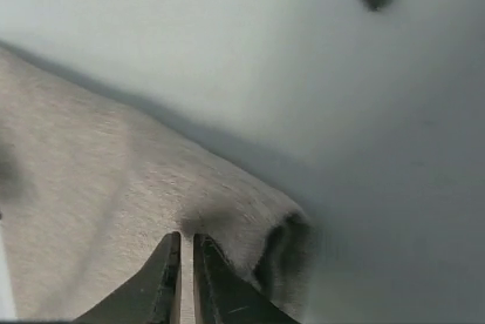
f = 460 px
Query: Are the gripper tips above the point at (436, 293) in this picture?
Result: yes
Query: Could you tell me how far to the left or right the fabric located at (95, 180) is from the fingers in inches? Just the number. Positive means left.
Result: +1.9
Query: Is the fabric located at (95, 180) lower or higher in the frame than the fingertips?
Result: higher
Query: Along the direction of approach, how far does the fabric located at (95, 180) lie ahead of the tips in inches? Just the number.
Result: 3.0
